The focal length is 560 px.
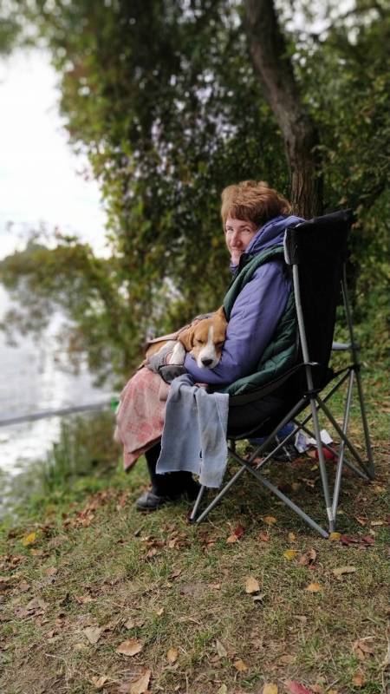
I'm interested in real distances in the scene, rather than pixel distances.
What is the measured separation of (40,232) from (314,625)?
24.0 feet

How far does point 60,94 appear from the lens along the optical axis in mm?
8016

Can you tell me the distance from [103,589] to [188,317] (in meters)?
4.43

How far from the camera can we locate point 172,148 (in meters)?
6.59

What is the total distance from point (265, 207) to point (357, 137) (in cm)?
280

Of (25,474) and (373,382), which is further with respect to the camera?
(25,474)

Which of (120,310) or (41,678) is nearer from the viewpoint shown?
(41,678)

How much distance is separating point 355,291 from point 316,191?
39.7 inches

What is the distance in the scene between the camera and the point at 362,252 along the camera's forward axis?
491 centimetres

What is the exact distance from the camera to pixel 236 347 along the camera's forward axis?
265cm

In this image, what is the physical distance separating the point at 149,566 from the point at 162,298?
4.56m

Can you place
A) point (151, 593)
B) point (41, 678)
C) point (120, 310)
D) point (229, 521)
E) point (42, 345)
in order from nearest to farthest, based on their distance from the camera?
1. point (41, 678)
2. point (151, 593)
3. point (229, 521)
4. point (120, 310)
5. point (42, 345)

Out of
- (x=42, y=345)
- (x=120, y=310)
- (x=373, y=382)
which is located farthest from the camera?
(x=42, y=345)

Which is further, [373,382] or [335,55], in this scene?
[335,55]

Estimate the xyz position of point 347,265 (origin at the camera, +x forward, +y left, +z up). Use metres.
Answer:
(4.46, -1.22, 0.65)

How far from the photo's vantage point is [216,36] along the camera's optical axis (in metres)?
7.23

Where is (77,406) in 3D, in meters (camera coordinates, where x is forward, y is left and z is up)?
(11.06, 2.32, -1.18)

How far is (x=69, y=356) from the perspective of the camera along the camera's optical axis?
35.4 feet

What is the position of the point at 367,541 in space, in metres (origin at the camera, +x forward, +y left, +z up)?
(2.56, -0.79, -0.89)

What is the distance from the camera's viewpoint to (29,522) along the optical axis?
13.2 ft

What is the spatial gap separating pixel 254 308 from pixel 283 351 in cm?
26

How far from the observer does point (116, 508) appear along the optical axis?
11.9 feet

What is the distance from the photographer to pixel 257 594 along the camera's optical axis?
2320 mm
